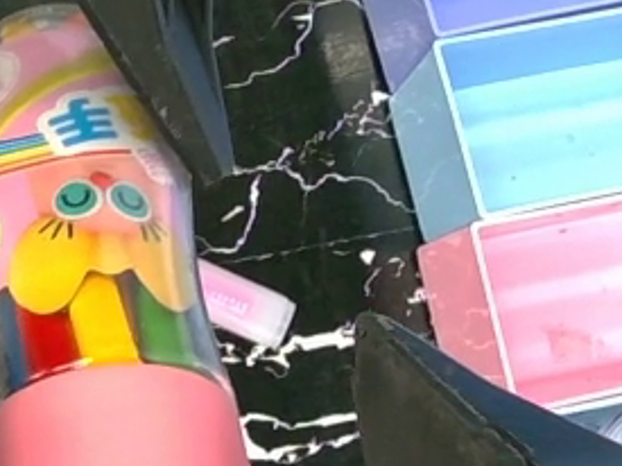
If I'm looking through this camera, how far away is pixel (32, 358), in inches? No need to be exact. 5 inches.
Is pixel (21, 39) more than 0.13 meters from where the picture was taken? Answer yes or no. Yes.
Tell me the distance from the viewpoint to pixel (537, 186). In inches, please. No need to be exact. 17 inches.
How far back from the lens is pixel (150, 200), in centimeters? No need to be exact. 15 centimeters.
